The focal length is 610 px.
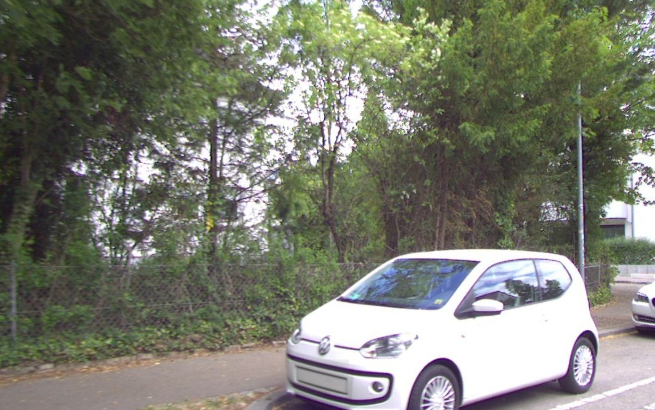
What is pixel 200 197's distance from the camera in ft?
28.6

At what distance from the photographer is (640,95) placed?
18.4 m

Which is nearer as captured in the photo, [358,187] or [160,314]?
[160,314]

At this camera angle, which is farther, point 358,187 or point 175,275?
point 358,187

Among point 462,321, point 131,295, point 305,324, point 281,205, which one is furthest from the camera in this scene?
point 281,205

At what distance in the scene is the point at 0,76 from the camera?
21.4 ft

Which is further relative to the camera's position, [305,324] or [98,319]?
[98,319]

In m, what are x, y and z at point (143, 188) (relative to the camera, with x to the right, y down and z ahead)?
(-2.66, -0.23, 8.89)

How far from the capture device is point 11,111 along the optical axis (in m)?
7.58

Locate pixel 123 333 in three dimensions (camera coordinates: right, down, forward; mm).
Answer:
(-2426, 1471, 7203)

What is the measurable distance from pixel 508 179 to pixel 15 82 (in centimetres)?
876

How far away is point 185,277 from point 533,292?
14.0ft

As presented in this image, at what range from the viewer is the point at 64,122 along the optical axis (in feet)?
23.9

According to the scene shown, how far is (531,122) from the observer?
10169 millimetres

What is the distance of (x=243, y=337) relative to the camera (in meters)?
8.19

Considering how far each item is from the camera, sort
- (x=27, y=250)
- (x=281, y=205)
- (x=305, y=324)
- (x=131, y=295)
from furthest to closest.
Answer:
(x=281, y=205) > (x=131, y=295) > (x=27, y=250) > (x=305, y=324)

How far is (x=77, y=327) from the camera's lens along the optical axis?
7075 mm

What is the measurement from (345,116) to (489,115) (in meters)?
2.65

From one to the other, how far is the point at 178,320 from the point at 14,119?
2.90 m

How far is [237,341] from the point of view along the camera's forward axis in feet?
26.6

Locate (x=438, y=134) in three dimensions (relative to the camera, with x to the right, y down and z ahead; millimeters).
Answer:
(1814, -1091, 10023)

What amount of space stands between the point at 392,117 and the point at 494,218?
2.93 metres

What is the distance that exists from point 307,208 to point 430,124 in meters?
2.70
